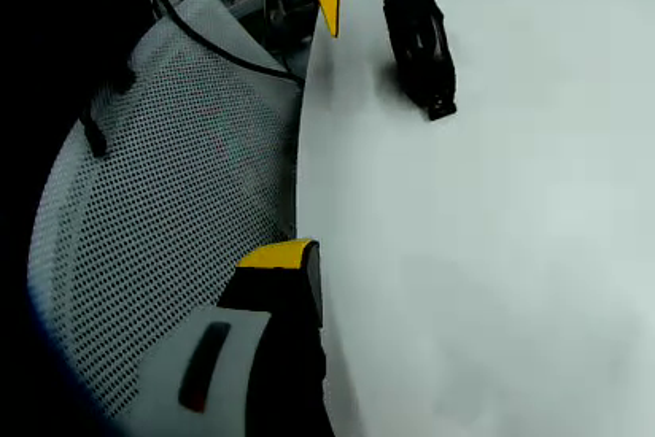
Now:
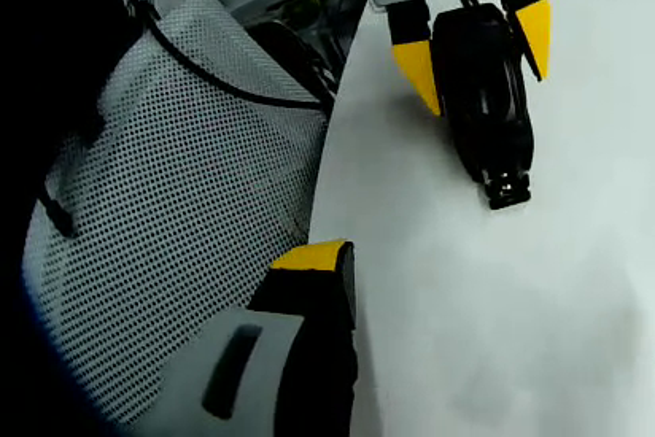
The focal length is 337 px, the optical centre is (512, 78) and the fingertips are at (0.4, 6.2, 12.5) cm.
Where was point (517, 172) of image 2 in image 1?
[449, 91]
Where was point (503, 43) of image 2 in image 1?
[430, 6]
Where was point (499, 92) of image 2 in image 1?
[429, 35]
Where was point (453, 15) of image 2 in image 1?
out of view
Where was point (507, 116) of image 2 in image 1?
[435, 54]
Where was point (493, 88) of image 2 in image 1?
[425, 32]
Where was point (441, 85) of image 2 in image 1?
[391, 36]
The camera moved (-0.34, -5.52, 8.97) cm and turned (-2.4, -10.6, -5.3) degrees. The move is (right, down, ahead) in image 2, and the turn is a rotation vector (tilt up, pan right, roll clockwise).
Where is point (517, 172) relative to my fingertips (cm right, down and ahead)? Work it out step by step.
In image 1: (449, 91)
Lens distortion: small
Corrected for the turn = (449, 91) rotated by (2.4, 10.6, 5.3) degrees = (512, 74)
Shift in y = 74 - 172 = -98 px
Pixels from centre = 74 - 78 = -4 px
Depth = (focal length · move down - pixels from centre · move ahead) / shift = (337 · (-5.52) - (-4) · 8.97) / (-98) = (-1860.24 - (-35.88)) / (-98) = -1824.36 / (-98) = 18.6 cm
Right of the camera ≈ 0.2 cm
Down from the camera ≈ 5.4 cm
Offset = (right, down, depth) - fingertips = (0.2, 5.4, 18.6) - (0.4, 6.2, 12.5) = (-0.2, -0.8, 6.1) cm
Would closing now pinch that exact spot? no
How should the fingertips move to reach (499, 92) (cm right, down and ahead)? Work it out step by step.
In image 1: (429, 35)
Lens distortion: small
Corrected for the turn = (429, 35) rotated by (2.4, 10.6, 5.3) degrees = (497, 17)
Shift in y = 17 - 92 = -75 px
Pixels from centre = 17 - 78 = -61 px
Depth = (focal length · move down - pixels from centre · move ahead) / shift = (337 · (-5.52) - (-61) · 8.97) / (-75) = (-1860.24 - (-547.17)) / (-75) = -1313.07 / (-75) = 17.5 cm
Right of the camera = (x - centre x) · depth / focal length = (499 - 512) · 17.5 / 337 = -0.7 cm
Down from the camera = (y - centre y) · depth / focal length = (92 - 78) · 17.5 / 337 = 0.7 cm
Offset = (right, down, depth) - fingertips = (-0.7, 0.7, 17.5) - (0.4, 6.2, 12.5) = (-1.1, -5.5, 5.0) cm
Would closing now pinch that exact spot? no
